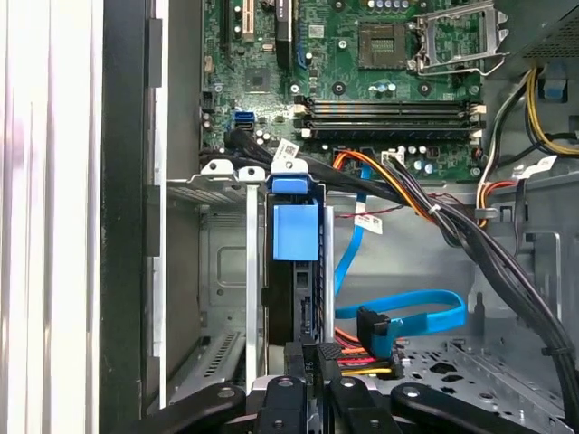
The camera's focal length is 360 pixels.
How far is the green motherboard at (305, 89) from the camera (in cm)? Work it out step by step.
Real size ≈ 24.1 cm
Endpoints: (204, 88), (480, 91)
Size in the image = sqrt((480 - 204)^2 + (91 - 88)^2) = 276 px
Distance from the camera = focal length * real size / size in the image = 360 * 24.1 / 276 = 31.4 cm
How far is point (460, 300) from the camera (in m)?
0.17
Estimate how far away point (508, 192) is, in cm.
26.5
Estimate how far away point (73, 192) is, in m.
0.33
